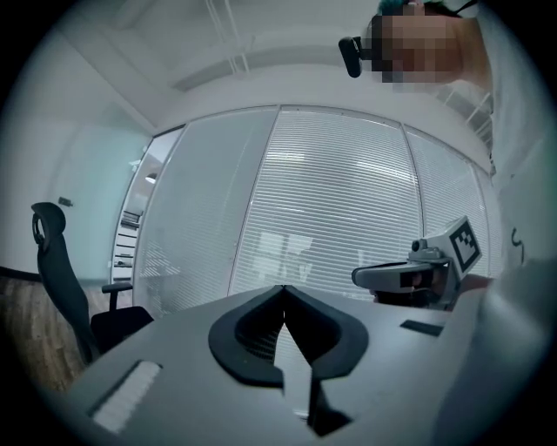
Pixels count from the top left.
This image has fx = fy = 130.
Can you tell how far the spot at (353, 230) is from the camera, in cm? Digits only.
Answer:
65.0
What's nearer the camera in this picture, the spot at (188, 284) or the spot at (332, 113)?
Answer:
spot at (188, 284)
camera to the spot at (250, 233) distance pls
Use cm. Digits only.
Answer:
74.7
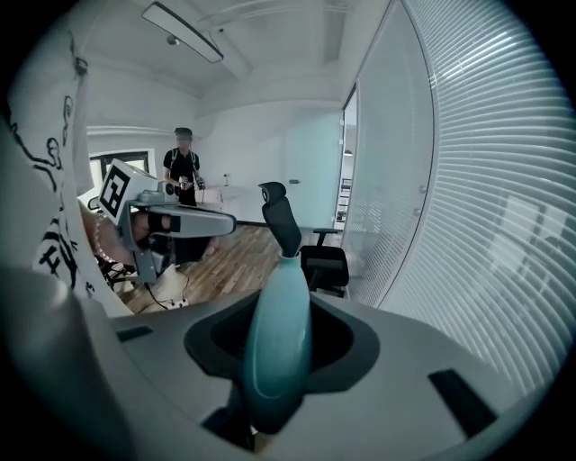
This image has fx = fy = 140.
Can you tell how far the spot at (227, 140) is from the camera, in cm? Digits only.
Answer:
248.1
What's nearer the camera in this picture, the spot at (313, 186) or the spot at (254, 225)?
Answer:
spot at (313, 186)
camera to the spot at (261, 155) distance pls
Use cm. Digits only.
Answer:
249.2
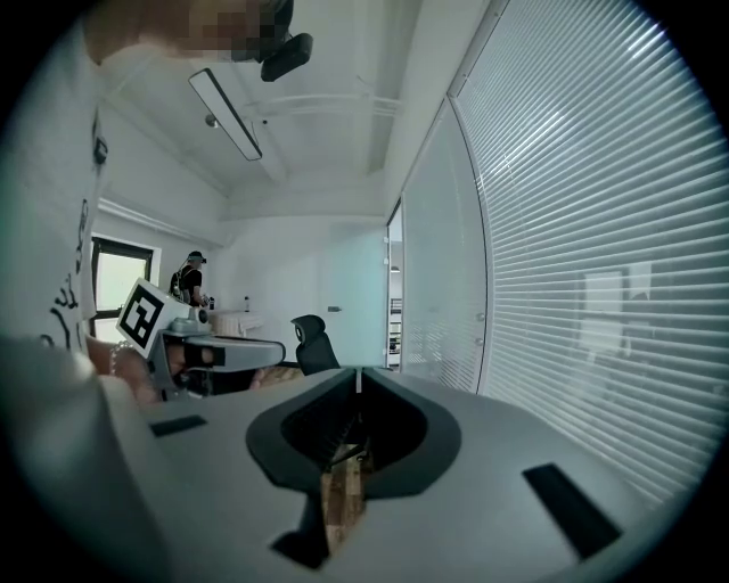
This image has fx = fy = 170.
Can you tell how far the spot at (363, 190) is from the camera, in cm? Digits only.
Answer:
280.8
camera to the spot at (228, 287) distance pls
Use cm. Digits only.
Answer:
265.1
